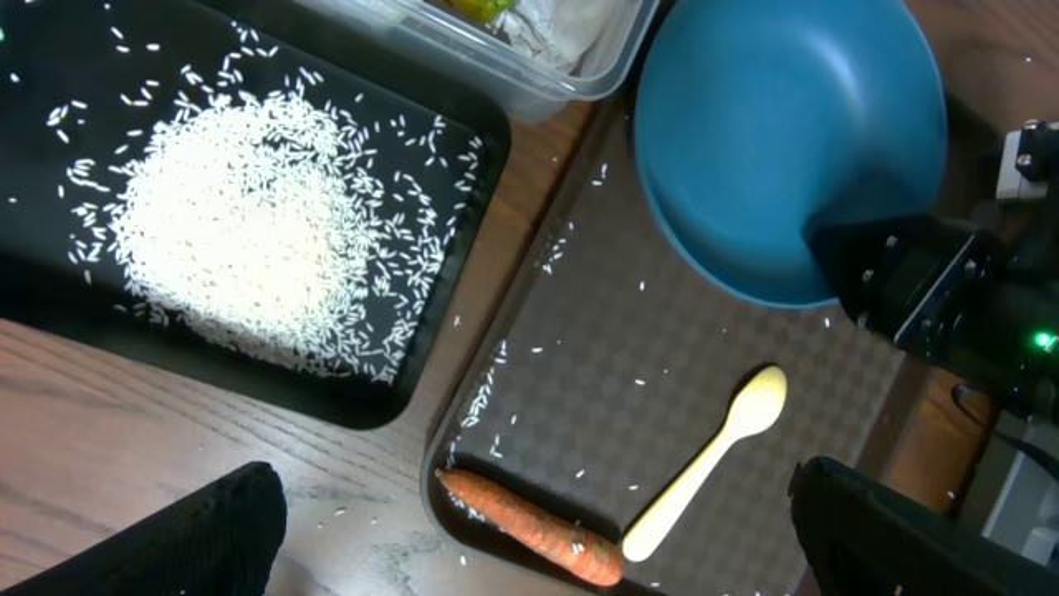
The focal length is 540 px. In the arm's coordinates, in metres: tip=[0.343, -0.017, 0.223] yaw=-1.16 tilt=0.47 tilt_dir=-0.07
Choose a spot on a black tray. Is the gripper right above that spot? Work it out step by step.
Black tray: pixel (63, 60)
Where the gripper would land: (441, 338)
Offset right in the image: about -0.191 m
Offset up in the image: about 0.147 m
Image right, in the arm's axes = (cos(yaw), sin(yaw)) = (cos(-1.16), sin(-1.16)) = (0.399, -0.917)
Image up, in the arm's axes = (-sin(yaw), cos(yaw)) = (0.917, 0.399)
Move = offset right * image right + offset up * image up = -0.191 * (0.399, -0.917) + 0.147 * (0.917, 0.399) = (0.059, 0.234) m
Target = tip + move = (0.343, -0.017) + (0.059, 0.234) = (0.402, 0.217) m
Length of the move = sqrt(0.059^2 + 0.234^2) = 0.241 m
Lined up (within 0.02 m)? 0.241 >= 0.02, so no
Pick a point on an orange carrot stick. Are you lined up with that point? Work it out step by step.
Orange carrot stick: pixel (560, 540)
Where the gripper would land: (441, 338)
Offset right in the image: about 0.070 m
Offset up in the image: about -0.121 m
Image right, in the arm's axes = (cos(yaw), sin(yaw)) = (cos(-1.16), sin(-1.16)) = (0.399, -0.917)
Image up, in the arm's axes = (-sin(yaw), cos(yaw)) = (0.917, 0.399)
Move = offset right * image right + offset up * image up = 0.070 * (0.399, -0.917) + (-0.121) * (0.917, 0.399) = (-0.083, -0.112) m
Target = tip + move = (0.343, -0.017) + (-0.083, -0.112) = (0.260, -0.129) m
Length of the move = sqrt((-0.083)^2 + (-0.112)^2) = 0.139 m
Lined up (within 0.02 m)? 0.139 >= 0.02, so no
